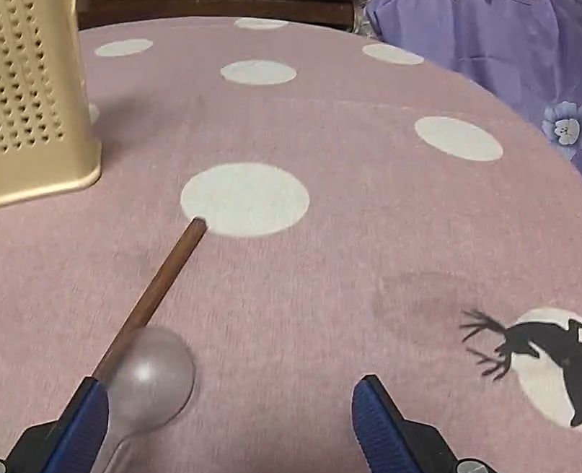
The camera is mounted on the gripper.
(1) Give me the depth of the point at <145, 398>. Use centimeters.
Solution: 14.9
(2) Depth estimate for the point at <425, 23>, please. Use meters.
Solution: 0.664
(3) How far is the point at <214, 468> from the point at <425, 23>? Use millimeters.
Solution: 733
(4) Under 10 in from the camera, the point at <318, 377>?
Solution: yes
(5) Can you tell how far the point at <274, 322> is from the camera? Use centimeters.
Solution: 18.2
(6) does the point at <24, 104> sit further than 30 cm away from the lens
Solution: no
